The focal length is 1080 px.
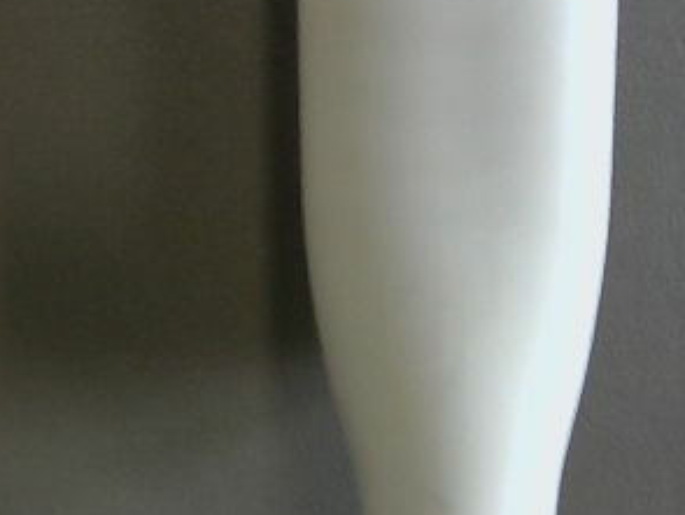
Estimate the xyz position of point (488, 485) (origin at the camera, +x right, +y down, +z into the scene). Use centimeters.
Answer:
(1.8, 2.8, 13.4)

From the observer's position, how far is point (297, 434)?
0.663 feet

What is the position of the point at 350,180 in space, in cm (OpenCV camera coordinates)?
(0.1, -1.0, 13.6)

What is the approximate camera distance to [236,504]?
0.20 meters

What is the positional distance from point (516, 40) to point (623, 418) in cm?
9.2

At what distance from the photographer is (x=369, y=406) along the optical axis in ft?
0.45

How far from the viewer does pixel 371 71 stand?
135 millimetres

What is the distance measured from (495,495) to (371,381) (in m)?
0.02

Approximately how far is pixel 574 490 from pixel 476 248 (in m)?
0.08

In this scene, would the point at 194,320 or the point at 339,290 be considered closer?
the point at 339,290

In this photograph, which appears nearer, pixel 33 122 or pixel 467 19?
pixel 467 19

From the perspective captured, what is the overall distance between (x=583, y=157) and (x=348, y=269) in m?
0.03

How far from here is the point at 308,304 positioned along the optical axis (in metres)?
0.20

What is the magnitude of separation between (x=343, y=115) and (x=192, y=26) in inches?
2.62

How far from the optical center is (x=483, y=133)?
0.14 meters

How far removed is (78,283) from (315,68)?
0.08 meters

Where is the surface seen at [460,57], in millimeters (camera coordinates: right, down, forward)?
(15, -25, 134)

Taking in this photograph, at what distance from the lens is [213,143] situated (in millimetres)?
195

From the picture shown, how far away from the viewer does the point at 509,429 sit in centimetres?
13.5

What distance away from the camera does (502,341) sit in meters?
0.14
